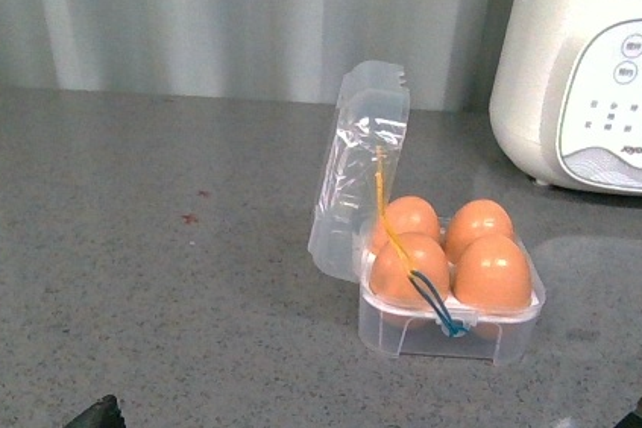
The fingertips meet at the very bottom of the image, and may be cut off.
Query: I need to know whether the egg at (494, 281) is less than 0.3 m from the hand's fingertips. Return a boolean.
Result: true
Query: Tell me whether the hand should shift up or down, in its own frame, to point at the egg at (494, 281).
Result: down
